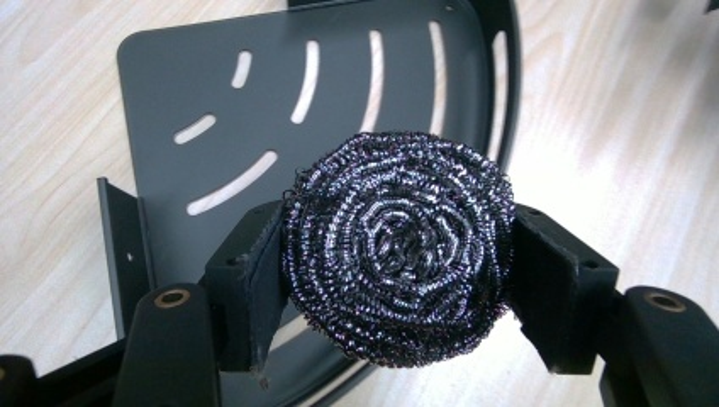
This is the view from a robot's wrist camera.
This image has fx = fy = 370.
What distance separates the black quarter-round slotted tray at x=195, y=94 from the camera, in millimeters? -> 210
How much extra distance from the camera does the spot at pixel x=121, y=17 have compared with the spot at pixel x=304, y=290, in millimeters? -> 129
What's the range from the camera to the spot at pixel x=289, y=224, in millimeters? -> 89
Compute the depth difference, the spot at pixel x=151, y=73 minus the spot at pixel x=607, y=285. Answer in millimeters. -> 141
distance from camera to the spot at pixel x=317, y=58, in millimeters? -> 224
What's the distance to the spot at pixel x=443, y=239 from the camera position, in millimeters? -> 84
If I drew a straight line from the black quarter-round slotted tray at x=195, y=94 to the spot at pixel x=443, y=239, how long would it be, in millimeters? -> 183
Please give distance of the spot at pixel x=317, y=58 from the spot at pixel x=304, y=290. Answer in millimeters. -> 176
